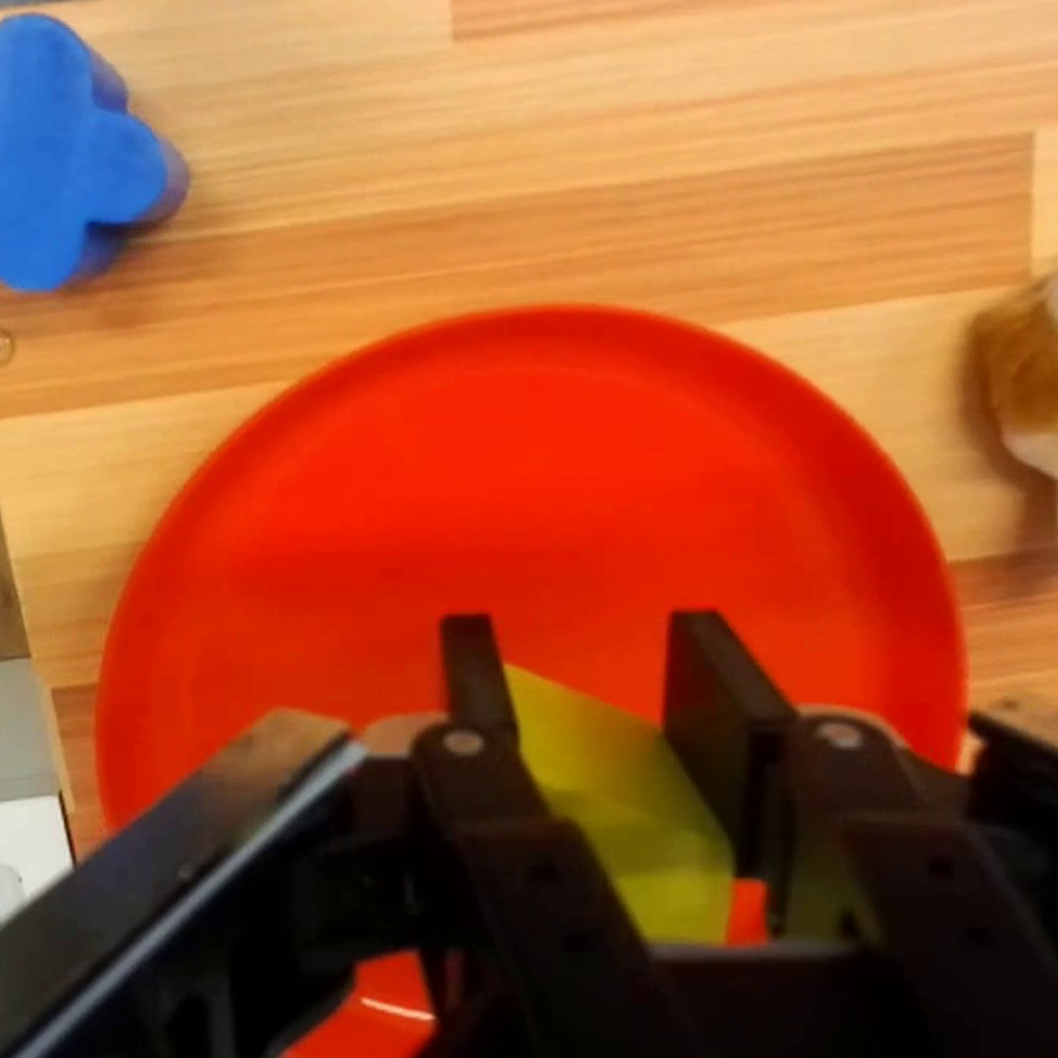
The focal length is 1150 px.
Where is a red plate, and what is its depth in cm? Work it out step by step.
Pixel: (530, 469)
Opposite edges: (155, 527), (966, 686)
Size in pixels = sqrt((966 - 155)^2 + (686 - 527)^2) = 826 px
Real size: about 17.2 cm
Depth = focal length * real size / size in pixels = 1150 * 17.2 / 826 = 23.9 cm
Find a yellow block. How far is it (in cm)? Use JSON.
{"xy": [629, 817], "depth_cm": 14.6}
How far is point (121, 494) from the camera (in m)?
0.243
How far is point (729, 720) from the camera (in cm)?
14.3
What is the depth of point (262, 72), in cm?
22.2
